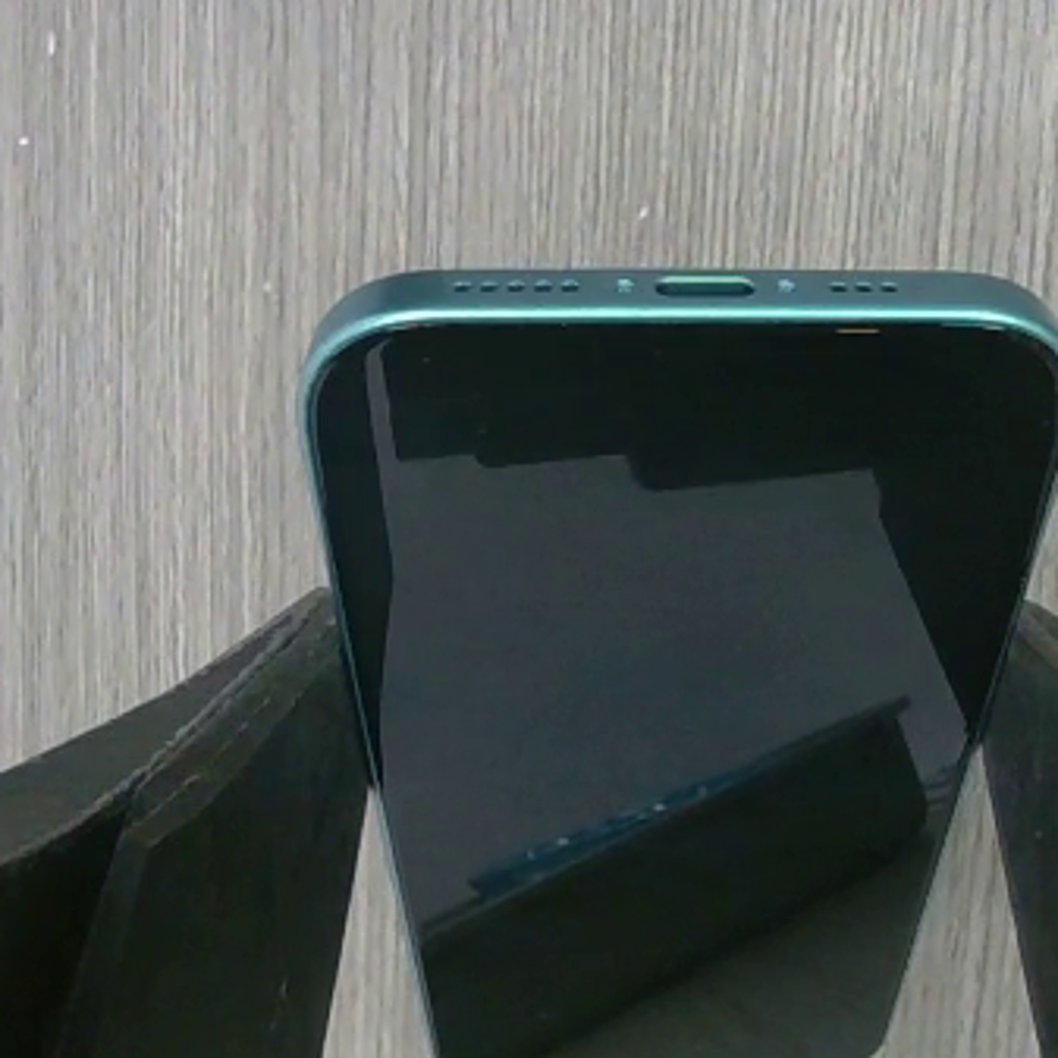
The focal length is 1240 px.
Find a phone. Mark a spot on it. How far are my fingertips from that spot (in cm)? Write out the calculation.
Where the fingertips would meet: pixel (681, 625), depth ≈ 14.9 cm
Phone: pixel (682, 538), depth ≈ 11.6 cm
Forward = object depth − fingertip depth = 11.6 − 14.9 = -3.3 cm
Right of the fingertips ≈ 0.1 cm
Down from the fingertips ≈ -1.2 cm
Total distance = √(forward² + right² + down²) = √((-3.3)² + 0.1² + (-1.2)²) = 3.5 cm
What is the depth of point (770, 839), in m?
0.145
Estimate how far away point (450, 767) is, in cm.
13.5
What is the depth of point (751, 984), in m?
0.165
